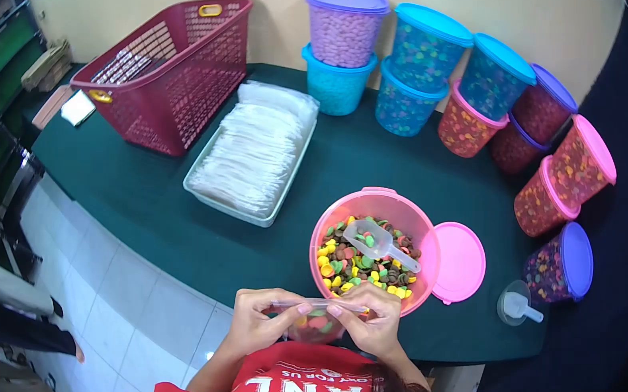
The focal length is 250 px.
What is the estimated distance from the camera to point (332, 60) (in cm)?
55.8

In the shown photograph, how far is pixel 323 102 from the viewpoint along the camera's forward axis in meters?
0.706

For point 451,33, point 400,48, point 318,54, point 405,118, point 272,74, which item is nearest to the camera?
point 451,33

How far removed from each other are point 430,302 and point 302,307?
39.8cm

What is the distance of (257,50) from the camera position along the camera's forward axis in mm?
798

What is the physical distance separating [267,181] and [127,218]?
429mm

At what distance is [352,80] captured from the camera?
0.609 m

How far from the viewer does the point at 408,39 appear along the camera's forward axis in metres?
0.461

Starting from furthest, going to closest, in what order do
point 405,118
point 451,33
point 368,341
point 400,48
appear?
point 405,118, point 400,48, point 451,33, point 368,341

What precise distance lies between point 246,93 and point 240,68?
0.847 feet

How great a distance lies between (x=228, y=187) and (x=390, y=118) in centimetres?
49.1

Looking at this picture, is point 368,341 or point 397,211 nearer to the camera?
point 368,341

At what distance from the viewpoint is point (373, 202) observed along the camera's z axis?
483mm

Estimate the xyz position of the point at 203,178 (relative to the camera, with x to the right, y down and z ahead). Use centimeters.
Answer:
(-23.4, -3.5, 48.2)

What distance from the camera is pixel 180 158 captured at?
2.046 feet

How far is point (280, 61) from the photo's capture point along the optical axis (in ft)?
2.711

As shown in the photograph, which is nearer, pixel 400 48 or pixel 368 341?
pixel 368 341

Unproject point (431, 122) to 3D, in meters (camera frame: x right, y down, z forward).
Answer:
(0.415, -0.249, 0.755)

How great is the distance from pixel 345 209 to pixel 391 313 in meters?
0.260

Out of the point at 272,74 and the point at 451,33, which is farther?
the point at 272,74

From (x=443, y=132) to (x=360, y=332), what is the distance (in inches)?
26.85

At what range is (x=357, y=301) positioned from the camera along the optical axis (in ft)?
0.791

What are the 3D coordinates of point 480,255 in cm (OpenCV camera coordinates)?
(43.5, 16.4, 51.7)
